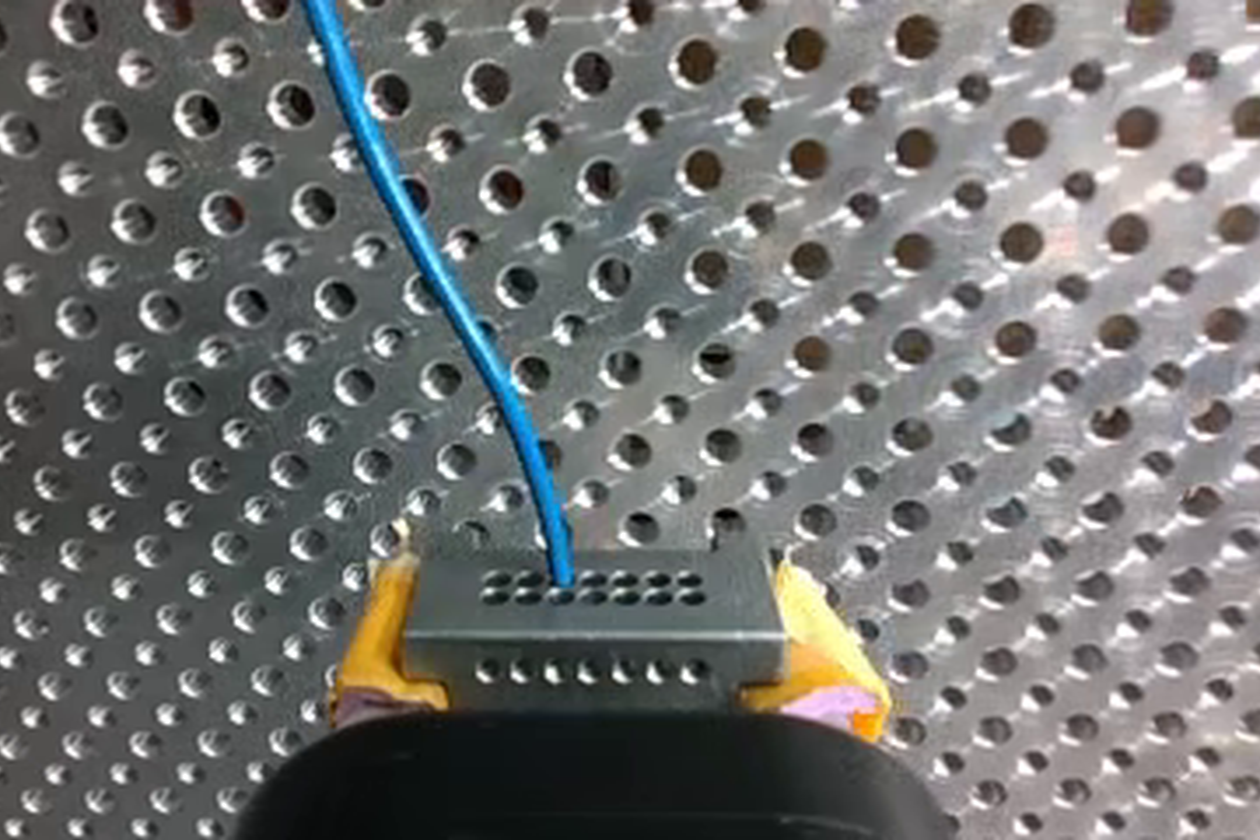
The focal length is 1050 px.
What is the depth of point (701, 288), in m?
0.218
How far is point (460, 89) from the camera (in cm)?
20.6
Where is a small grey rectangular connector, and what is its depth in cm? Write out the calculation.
Position in the image: (659, 638)
Opposite edges: (407, 624), (782, 628)
Span in the image = √((782 - 407)² + (628 - 624)²) = 375 px
Physical span ≈ 4.3 cm
Distance from the camera = focal length × physical span / span in the image = 1050 × 4.3 / 375 = 12.0 cm
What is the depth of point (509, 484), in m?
0.243
